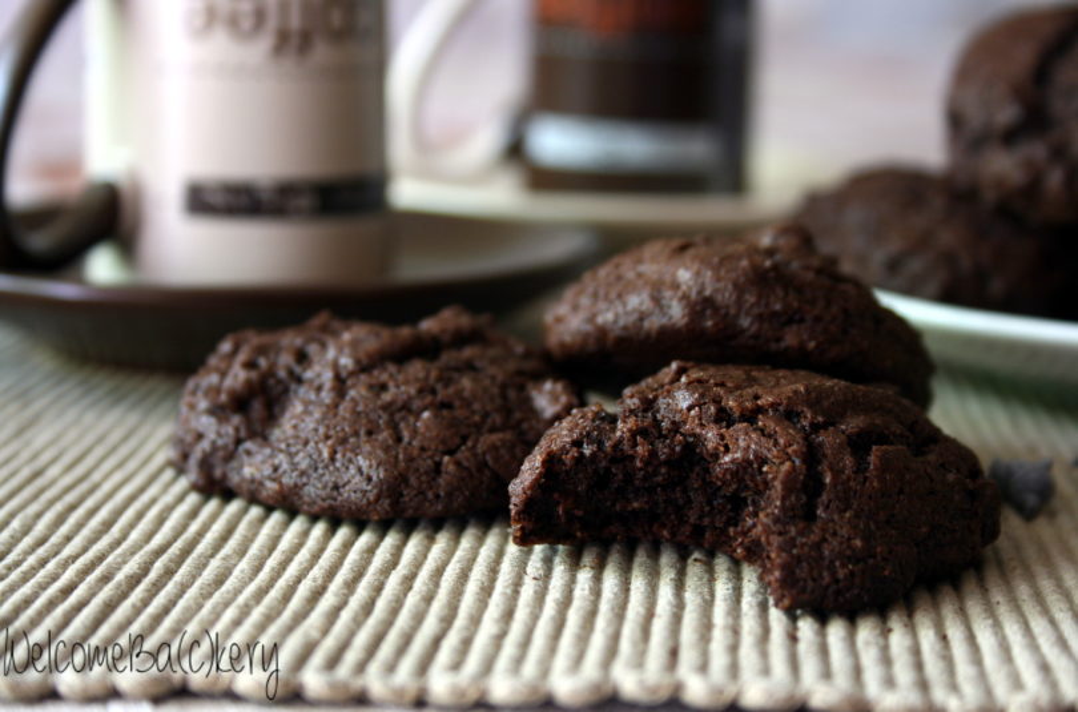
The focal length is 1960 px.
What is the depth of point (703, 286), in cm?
27.7
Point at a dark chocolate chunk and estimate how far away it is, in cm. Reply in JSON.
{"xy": [1024, 485], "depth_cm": 28.8}
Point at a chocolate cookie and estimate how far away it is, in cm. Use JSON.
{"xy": [765, 482], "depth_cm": 25.5}
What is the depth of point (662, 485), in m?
0.262
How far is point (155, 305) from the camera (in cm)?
32.4
